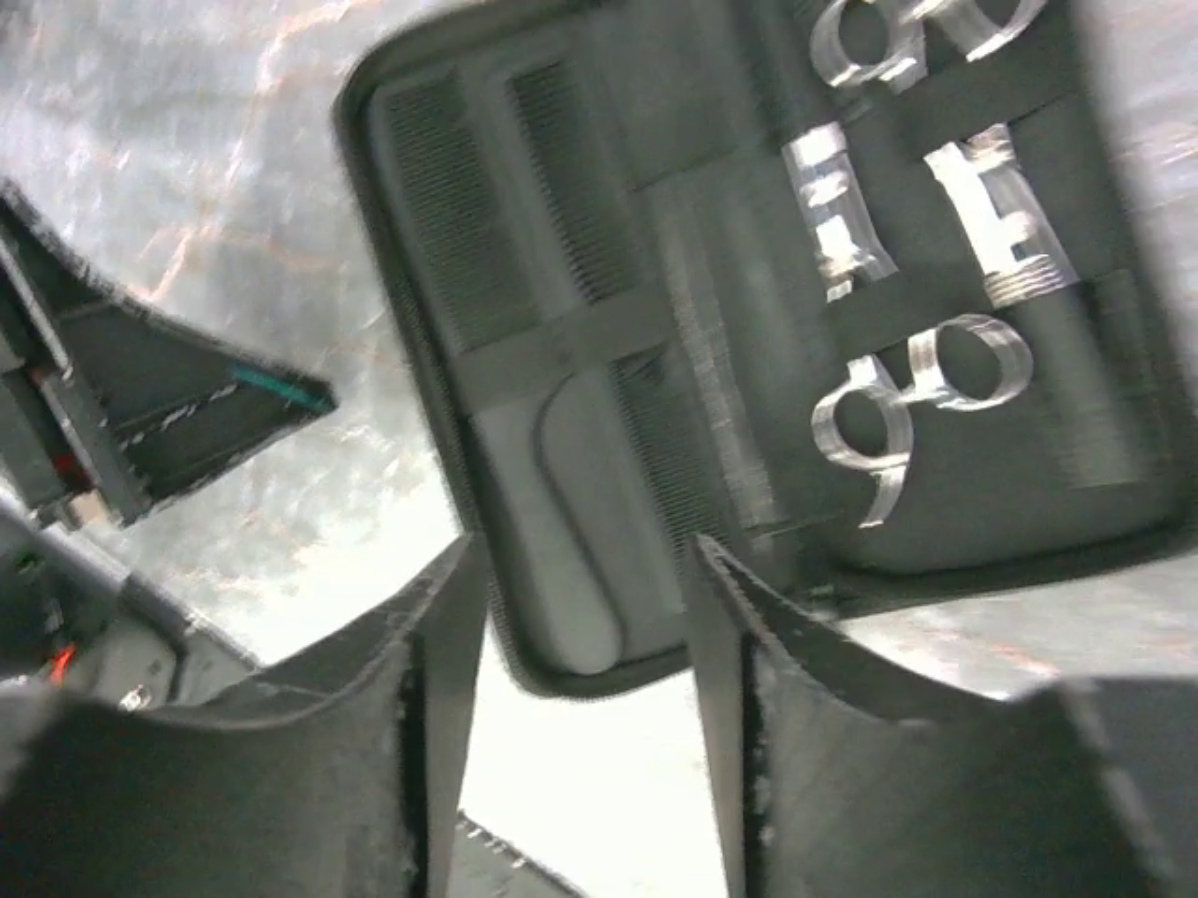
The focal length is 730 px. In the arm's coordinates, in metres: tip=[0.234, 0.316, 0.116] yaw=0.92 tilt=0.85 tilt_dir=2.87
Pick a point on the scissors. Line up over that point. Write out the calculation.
Scissors: pixel (974, 214)
Spot straight below the gripper: (710, 485)
Offset right in the image ≈ 0.076 m
Offset up in the image ≈ 0.082 m
Image right, in the arm's axes = (cos(yaw), sin(yaw)) = (cos(0.92), sin(0.92)) = (0.606, 0.796)
Image up, in the arm's axes = (-sin(yaw), cos(yaw)) = (-0.796, 0.606)
Move = offset right × image right + offset up × image up = 0.076 × (0.606, 0.796) + 0.082 × (-0.796, 0.606) = (-0.019, 0.110) m
Target = tip + move = (0.234, 0.316) + (-0.019, 0.110) = (0.215, 0.426) m
Distance to move = √((-0.019)² + 0.110²) = 0.112 m
Lined up to begin with (within 0.02 m)? 0.112 ≥ 0.02, so no
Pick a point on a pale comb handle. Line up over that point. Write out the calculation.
Pale comb handle: pixel (564, 534)
Spot straight below the gripper: (710, 485)
Offset right in the image ≈ -0.054 m
Offset up in the image ≈ -0.021 m
Image right, in the arm's axes = (cos(yaw), sin(yaw)) = (cos(0.92), sin(0.92)) = (0.606, 0.796)
Image up, in the arm's axes = (-sin(yaw), cos(yaw)) = (-0.796, 0.606)
Move = offset right × image right + offset up × image up = -0.054 × (0.606, 0.796) + (-0.021) × (-0.796, 0.606) = (-0.016, -0.056) m
Target = tip + move = (0.234, 0.316) + (-0.016, -0.056) = (0.218, 0.260) m
Distance to move = √((-0.016)² + (-0.056)²) = 0.058 m
Lined up to begin with (within 0.02 m)? 0.058 ≥ 0.02, so no
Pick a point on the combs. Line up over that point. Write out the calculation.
Combs: pixel (452, 208)
Spot straight below the gripper: (710, 485)
Offset right in the image ≈ -0.091 m
Offset up in the image ≈ 0.096 m
Image right, in the arm's axes = (cos(yaw), sin(yaw)) = (cos(0.92), sin(0.92)) = (0.606, 0.796)
Image up, in the arm's axes = (-sin(yaw), cos(yaw)) = (-0.796, 0.606)
Move = offset right × image right + offset up × image up = -0.091 × (0.606, 0.796) + 0.096 × (-0.796, 0.606) = (-0.132, -0.014) m
Target = tip + move = (0.234, 0.316) + (-0.132, -0.014) = (0.102, 0.302) m
Distance to move = √((-0.132)² + (-0.014)²) = 0.133 m
Lined up to begin with (within 0.02 m)? 0.133 ≥ 0.02, so no
